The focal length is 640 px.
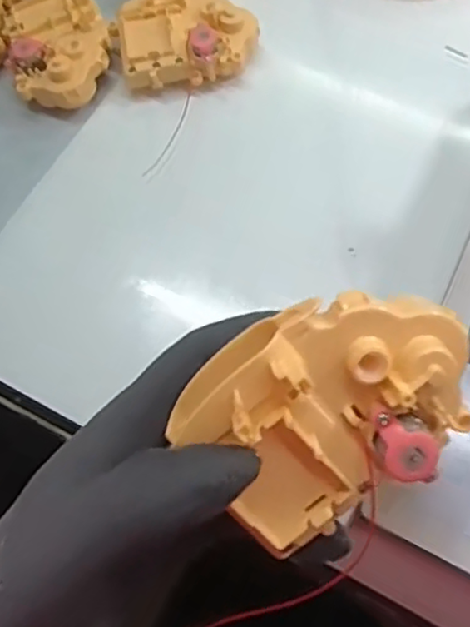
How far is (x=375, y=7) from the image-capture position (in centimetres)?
45.8

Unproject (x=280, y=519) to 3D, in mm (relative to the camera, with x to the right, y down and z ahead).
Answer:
(16, 66, 217)

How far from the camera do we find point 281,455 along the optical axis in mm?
211

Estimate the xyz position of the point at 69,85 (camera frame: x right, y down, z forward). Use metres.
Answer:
(-0.111, -0.155, 0.422)

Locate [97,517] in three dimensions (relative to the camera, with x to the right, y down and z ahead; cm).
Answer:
(-3.9, 5.8, 19.6)

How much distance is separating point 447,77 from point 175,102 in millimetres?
195

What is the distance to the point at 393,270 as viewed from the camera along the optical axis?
0.382 m

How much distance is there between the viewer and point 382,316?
20.2 cm

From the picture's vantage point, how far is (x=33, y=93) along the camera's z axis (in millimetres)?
429

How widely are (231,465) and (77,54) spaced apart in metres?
0.336

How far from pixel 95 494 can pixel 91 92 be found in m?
0.319

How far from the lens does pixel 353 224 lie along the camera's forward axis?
400mm

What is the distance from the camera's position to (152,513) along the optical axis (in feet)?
0.614

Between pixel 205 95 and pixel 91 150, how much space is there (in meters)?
0.087

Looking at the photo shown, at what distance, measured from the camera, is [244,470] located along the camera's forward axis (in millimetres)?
196

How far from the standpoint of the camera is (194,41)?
1.366 ft
